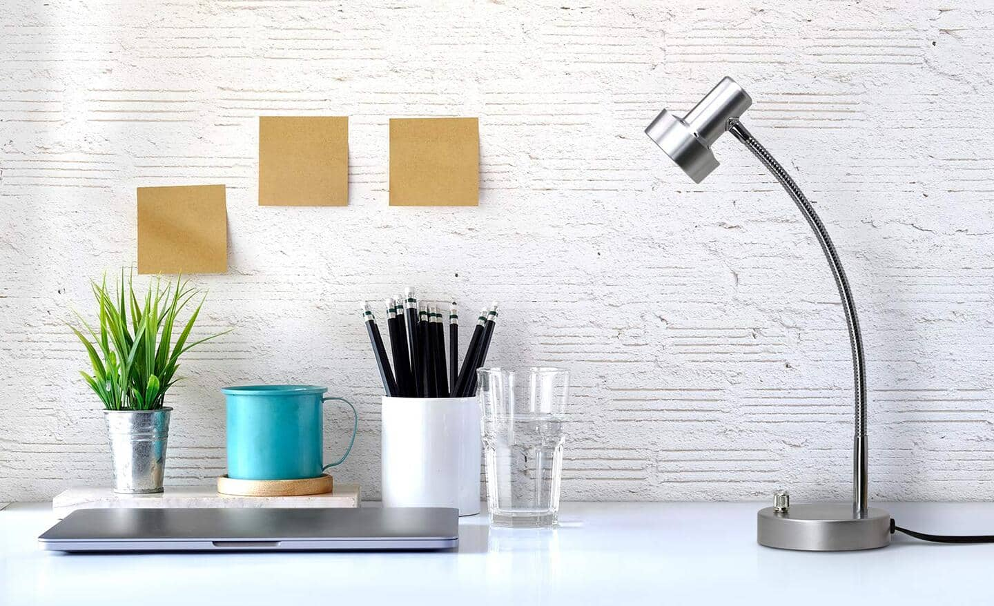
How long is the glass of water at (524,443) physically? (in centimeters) Roughly 12 centimeters
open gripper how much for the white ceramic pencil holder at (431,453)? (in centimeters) Roughly 8 centimeters
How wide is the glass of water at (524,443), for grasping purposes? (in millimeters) Roughly 61 millimeters
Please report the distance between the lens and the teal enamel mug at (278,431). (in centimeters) Roughly 114 centimeters
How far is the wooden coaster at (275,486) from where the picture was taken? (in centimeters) Roughly 114 centimeters
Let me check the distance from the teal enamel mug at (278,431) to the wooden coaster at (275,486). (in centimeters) Roughly 4 centimeters
